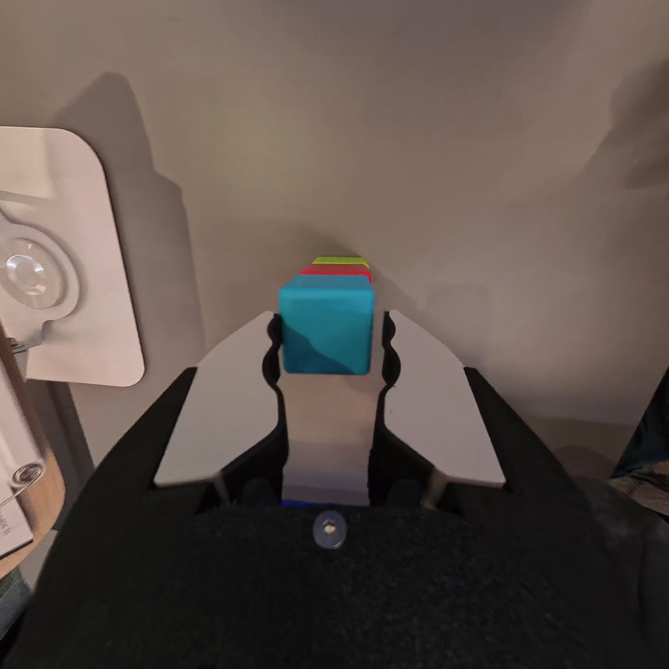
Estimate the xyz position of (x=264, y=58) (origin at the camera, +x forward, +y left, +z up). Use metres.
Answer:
(0.193, 0.048, 0.190)

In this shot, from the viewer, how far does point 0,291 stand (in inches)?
10.28

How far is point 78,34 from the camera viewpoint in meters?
0.196

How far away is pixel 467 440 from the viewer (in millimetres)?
68

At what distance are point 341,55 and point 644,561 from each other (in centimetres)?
45.4

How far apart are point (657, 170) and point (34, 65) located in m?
0.452

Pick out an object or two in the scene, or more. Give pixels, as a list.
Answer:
- red cube [335, 269]

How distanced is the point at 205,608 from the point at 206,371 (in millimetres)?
60

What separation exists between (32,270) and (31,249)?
0.019 metres

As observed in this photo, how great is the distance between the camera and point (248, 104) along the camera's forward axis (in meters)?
0.203

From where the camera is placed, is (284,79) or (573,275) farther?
(573,275)

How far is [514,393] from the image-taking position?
0.265 m

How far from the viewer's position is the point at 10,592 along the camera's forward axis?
0.761 metres

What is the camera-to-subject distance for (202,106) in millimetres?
205

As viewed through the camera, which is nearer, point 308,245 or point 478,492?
point 478,492

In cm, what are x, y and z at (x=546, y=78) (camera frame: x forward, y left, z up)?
(18.5, -14.0, 16.8)

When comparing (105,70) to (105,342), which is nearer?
(105,70)

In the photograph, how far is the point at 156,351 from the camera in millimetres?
281
